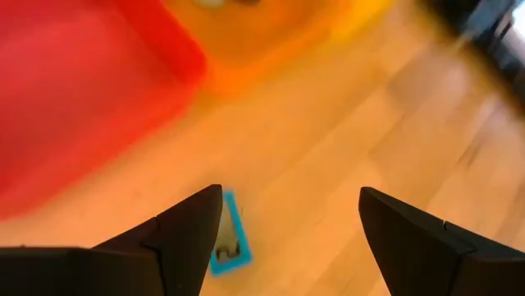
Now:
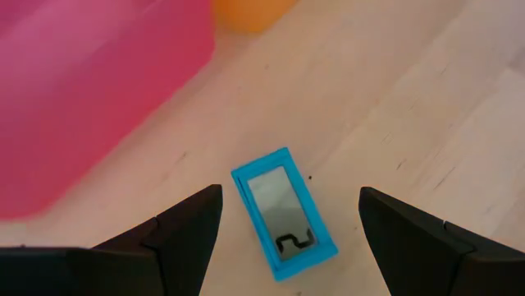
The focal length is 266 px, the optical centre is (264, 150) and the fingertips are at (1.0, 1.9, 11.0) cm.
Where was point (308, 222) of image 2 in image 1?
[237, 240]
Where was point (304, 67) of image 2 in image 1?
[251, 132]
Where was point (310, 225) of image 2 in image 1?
[239, 243]
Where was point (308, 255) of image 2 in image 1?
[234, 262]
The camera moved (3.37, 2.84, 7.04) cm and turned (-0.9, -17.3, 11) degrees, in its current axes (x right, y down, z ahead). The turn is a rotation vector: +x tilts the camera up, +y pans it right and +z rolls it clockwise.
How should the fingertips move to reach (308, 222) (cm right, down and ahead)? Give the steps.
In image 1: (237, 240)
Lens distortion: small
Corrected for the turn = (237, 240) rotated by (0.9, 17.3, -11) degrees = (335, 233)
Shift in x = 335 - 308 = 27 px
Pixels from centre = 335 - 264 = 71 px
Depth = (focal length · move right - pixels from centre · move ahead) / shift = (266 · 3.37 - 71 · 7.04) / 27 = (896.42 - 499.84) / 27 = 396.58 / 27 = 14.7 cm
Right of the camera = (x - centre x) · depth / focal length = (308 - 264) · 14.7 / 266 = 2.4 cm
Down from the camera = (y - centre y) · depth / focal length = (222 - 150) · 14.7 / 266 = 4.0 cm
Offset = (right, down, depth) - fingertips = (2.4, 4.0, 14.7) - (1.0, 1.9, 11.0) = (1.4, 2.1, 3.7) cm
If I closed now, would that point be between the fingertips? no
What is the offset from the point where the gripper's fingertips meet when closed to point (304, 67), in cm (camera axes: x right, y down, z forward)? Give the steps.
In image 1: (251, 132)
Lens distortion: small
Corrected for the turn = (251, 132) rotated by (0.9, 17.3, -11) degrees = (329, 122)
Shift in y = 122 - 67 = 55 px
Pixels from centre = 122 - 150 = -28 px
Depth = (focal length · move down - pixels from centre · move ahead) / shift = (266 · 2.84 - (-28) · 7.04) / 55 = (755.44 - (-197.12)) / 55 = 952.56 / 55 = 17.3 cm
Right of the camera = (x - centre x) · depth / focal length = (304 - 264) · 17.3 / 266 = 2.6 cm
Down from the camera = (y - centre y) · depth / focal length = (67 - 150) · 17.3 / 266 = -5.4 cm
Offset = (right, down, depth) - fingertips = (2.6, -5.4, 17.3) - (1.0, 1.9, 11.0) = (1.6, -7.3, 6.3) cm
If I closed now, would that point be between the fingertips? no
